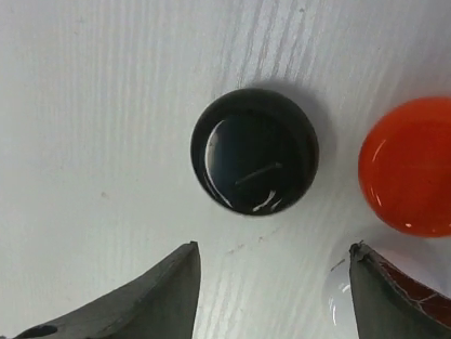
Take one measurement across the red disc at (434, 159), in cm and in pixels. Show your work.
Real size ≈ 4.6 cm
Edges: (434, 98), (434, 236)
Size in pixels = 236 − 98 = 138 px
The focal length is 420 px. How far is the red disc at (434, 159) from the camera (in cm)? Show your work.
Depth = focal length × real size ÷ size in pixels = 420 × 4.6 ÷ 138 = 14.0 cm
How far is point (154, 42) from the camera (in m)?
0.171
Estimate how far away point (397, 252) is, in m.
0.173
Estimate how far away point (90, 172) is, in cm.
21.0
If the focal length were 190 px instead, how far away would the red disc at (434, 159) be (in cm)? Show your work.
Depth = focal length × real size ÷ size in pixels = 190 × 4.6 ÷ 138 = 6.3 cm
